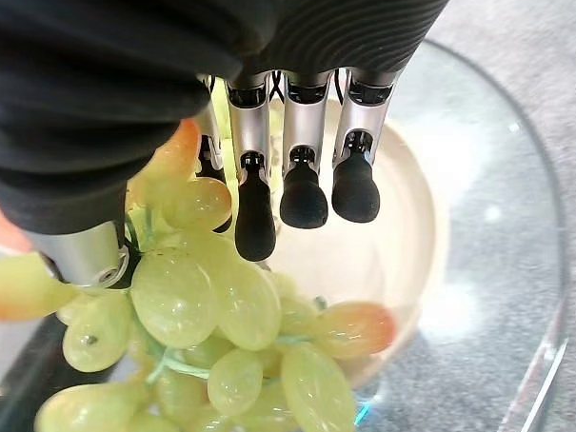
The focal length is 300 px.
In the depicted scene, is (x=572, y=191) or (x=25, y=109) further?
(x=572, y=191)

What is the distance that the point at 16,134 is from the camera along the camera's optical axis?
4.0 centimetres

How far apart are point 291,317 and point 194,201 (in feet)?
0.19

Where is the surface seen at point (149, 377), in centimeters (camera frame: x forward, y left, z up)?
(9.0, 4.3, -5.1)

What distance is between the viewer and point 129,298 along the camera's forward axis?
0.291 ft

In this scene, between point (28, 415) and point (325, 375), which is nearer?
point (325, 375)

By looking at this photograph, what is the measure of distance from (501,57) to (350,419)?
79.8 cm

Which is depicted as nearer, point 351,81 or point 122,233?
point 122,233

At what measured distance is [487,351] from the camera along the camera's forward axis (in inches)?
17.99

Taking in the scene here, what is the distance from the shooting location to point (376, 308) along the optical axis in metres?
0.12

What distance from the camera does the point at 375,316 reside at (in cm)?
12.0

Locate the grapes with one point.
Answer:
[220,304]

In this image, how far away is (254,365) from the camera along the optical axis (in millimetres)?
94

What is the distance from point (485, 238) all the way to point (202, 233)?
0.55m

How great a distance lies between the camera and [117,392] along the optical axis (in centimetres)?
11.1

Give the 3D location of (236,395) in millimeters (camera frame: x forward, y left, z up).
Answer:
(90, 16, -56)

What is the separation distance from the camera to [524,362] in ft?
1.44

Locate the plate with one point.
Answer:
(414,237)

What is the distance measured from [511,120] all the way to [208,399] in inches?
27.82
